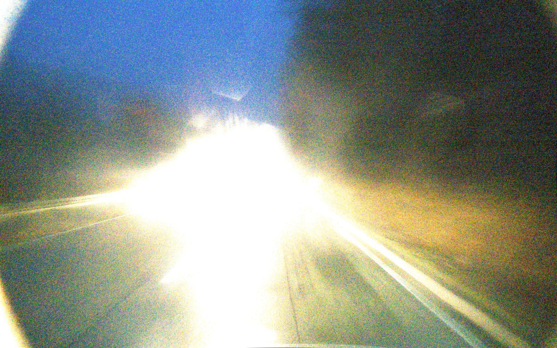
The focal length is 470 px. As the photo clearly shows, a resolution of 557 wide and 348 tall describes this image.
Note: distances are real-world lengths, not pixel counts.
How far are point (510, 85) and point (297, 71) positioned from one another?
1927 centimetres

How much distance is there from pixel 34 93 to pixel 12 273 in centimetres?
1873

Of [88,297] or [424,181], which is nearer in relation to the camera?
[88,297]

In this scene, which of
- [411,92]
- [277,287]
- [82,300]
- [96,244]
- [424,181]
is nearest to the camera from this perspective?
[82,300]

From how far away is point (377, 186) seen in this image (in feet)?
72.8

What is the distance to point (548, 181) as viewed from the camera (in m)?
9.58

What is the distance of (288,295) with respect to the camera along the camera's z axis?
20.9 feet

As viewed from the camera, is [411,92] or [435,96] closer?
[435,96]

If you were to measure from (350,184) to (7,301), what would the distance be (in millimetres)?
26899

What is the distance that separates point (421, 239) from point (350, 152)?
95.4 ft

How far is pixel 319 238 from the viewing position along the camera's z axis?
11969 mm

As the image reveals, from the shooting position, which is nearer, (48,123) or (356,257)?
(356,257)

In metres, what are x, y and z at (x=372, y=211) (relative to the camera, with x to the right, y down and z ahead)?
(3.31, 1.43, 17.44)

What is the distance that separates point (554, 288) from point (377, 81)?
2234 centimetres

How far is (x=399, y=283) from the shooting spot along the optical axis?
6.95 meters

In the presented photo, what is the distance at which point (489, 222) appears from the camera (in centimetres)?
960

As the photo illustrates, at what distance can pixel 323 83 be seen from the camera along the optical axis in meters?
29.2

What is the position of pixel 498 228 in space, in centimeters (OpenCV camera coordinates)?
(421, 107, 917)

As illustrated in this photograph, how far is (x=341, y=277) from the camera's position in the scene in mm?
7331

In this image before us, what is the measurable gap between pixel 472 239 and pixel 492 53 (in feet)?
22.4

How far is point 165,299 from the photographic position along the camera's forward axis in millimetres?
6110

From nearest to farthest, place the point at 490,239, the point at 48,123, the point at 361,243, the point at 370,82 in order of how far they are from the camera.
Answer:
1. the point at 490,239
2. the point at 361,243
3. the point at 48,123
4. the point at 370,82

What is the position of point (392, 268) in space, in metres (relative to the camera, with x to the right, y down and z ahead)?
(1.84, 1.55, 7.85)
